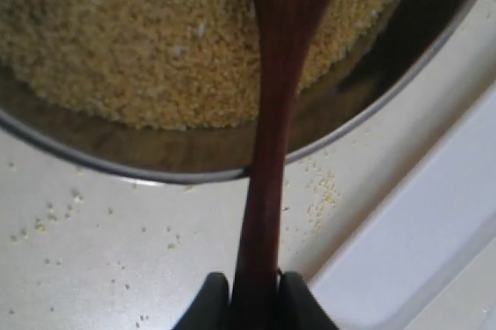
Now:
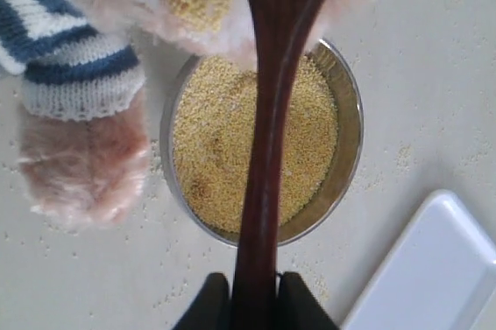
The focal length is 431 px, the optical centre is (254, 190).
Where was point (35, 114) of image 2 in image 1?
out of view
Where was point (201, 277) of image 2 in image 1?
[112, 187]
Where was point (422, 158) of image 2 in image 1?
out of view
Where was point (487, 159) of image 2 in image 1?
out of view
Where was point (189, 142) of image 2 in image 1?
out of view
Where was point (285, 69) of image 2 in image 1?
moved
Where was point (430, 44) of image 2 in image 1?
out of view
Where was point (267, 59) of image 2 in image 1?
moved
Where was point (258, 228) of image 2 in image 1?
moved
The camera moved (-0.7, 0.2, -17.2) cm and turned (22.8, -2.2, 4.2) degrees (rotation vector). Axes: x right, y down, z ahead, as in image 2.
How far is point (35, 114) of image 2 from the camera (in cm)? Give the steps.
In image 1: out of view, so can't triangulate
Estimated depth ≈ 15.6 cm
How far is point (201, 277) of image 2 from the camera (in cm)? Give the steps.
In image 1: (112, 187)
Lens distortion: small
Without the rotation = (112, 187) rotated by (-22.8, 2.2, -4.2) degrees = (126, 378)
Shift in y = 378 - 277 = 101 px
Pixels from centre = 378 - 190 = 188 px
Depth = (focal length × move down - pixels from centre × move ahead) / shift = (431 × 0.2 - 188 × (-17.2)) / 101 = (86.2 - (-3233.6)) / 101 = 3319.8 / 101 = 32.9 cm
